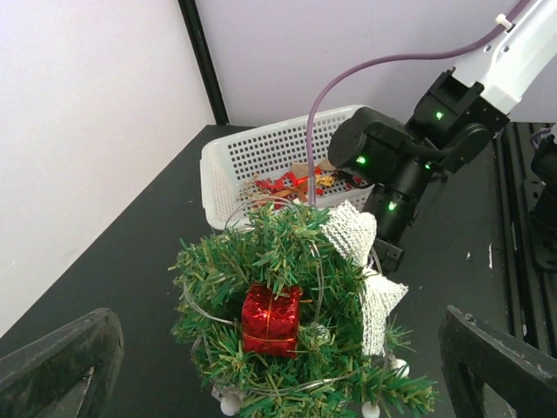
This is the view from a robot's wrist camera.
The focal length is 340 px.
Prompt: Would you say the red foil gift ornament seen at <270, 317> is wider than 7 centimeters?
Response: No

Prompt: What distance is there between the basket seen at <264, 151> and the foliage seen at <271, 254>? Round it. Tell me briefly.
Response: Approximately 53 centimeters.

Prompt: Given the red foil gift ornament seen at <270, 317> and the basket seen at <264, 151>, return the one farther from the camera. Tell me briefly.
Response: The basket is further.

